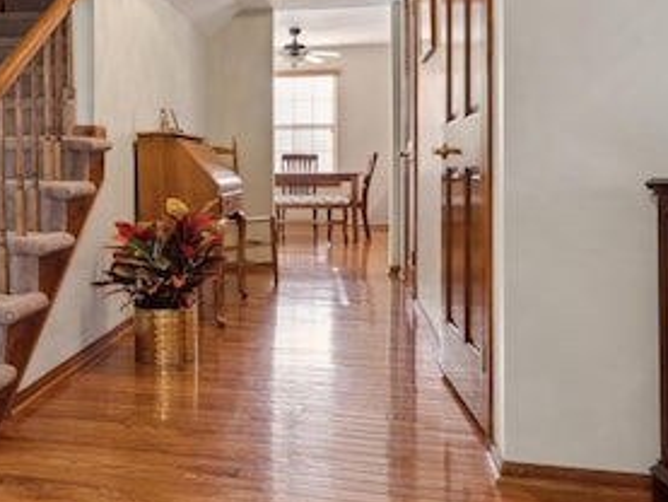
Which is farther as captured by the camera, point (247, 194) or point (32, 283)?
point (247, 194)

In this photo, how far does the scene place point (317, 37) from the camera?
9.84m

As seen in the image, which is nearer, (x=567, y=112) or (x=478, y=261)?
(x=567, y=112)

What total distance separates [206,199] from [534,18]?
220cm

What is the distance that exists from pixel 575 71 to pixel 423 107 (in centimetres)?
199

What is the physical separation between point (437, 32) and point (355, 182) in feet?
18.9

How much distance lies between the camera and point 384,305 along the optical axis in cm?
466

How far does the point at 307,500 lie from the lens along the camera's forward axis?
193 centimetres

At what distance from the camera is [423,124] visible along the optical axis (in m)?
4.05

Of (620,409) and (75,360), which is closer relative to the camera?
(620,409)

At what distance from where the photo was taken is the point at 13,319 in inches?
89.6

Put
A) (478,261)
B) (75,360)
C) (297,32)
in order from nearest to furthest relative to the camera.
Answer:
(478,261), (75,360), (297,32)

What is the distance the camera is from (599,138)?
6.65ft

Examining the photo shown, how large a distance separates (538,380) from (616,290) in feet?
1.02

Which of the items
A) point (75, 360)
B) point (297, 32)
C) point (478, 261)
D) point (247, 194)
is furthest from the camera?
point (297, 32)

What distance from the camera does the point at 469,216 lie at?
8.27ft

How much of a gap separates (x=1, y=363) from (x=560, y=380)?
1739 millimetres

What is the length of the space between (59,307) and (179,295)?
53cm

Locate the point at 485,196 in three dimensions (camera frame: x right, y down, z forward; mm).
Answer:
(432, -171, 2241)

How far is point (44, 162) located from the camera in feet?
9.62

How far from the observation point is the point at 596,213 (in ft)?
6.73

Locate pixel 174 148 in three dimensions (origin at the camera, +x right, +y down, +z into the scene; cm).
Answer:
(-89, -57, 383)

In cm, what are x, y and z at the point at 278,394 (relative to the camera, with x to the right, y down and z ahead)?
(-23, 54, 278)
